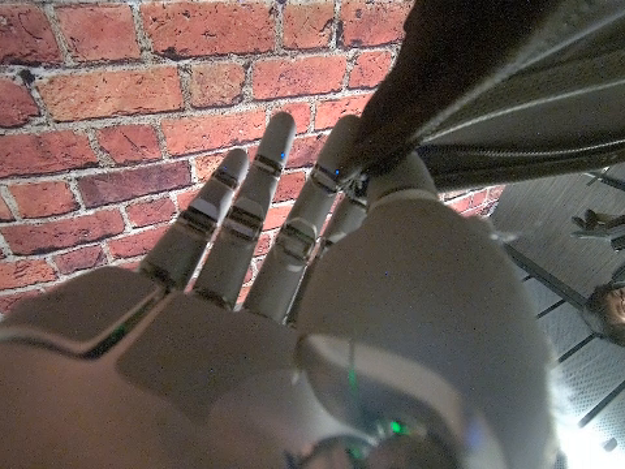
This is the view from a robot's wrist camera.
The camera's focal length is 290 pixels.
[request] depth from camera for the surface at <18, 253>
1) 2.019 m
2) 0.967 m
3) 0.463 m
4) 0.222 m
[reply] 3
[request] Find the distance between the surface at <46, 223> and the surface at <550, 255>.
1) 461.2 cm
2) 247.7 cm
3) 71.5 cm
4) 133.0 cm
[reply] 2
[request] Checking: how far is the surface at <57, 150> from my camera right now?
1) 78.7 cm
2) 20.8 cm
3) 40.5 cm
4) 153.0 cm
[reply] 3
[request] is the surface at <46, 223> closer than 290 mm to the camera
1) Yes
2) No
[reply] 2
